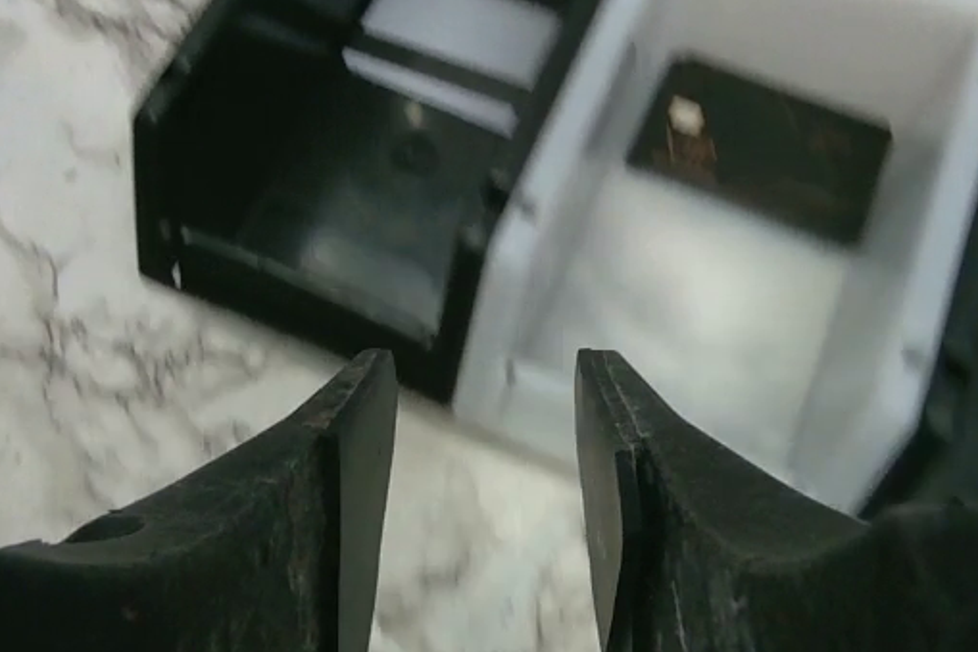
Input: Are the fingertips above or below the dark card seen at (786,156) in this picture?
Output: In the picture, the fingertips are below the dark card seen at (786,156).
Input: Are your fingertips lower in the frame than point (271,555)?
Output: No.
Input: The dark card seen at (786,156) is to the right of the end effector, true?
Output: yes
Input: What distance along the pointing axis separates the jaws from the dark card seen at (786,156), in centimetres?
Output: 15.2cm from the fingertips.
